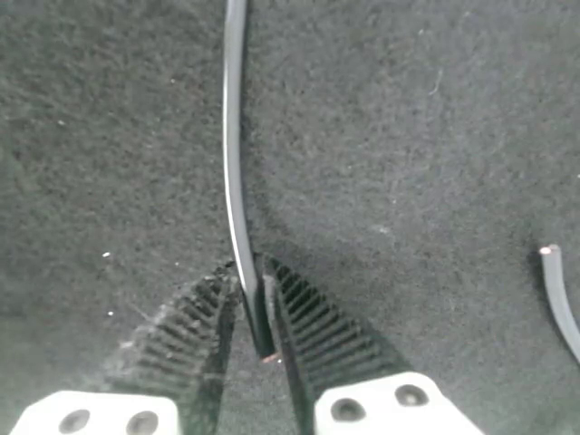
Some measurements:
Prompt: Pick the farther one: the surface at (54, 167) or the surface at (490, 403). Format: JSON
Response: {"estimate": "surface at (490, 403)"}

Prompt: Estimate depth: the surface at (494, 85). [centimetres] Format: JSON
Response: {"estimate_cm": 10.2}

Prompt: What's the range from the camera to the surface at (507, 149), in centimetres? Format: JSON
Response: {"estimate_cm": 10.8}

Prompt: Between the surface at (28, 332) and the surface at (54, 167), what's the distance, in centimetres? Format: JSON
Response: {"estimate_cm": 5.6}

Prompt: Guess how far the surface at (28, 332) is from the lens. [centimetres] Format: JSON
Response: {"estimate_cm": 12.7}

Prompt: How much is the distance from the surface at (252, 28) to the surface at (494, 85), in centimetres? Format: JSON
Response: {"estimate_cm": 6.0}

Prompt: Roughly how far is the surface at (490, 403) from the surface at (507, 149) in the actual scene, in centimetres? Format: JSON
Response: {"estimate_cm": 9.1}

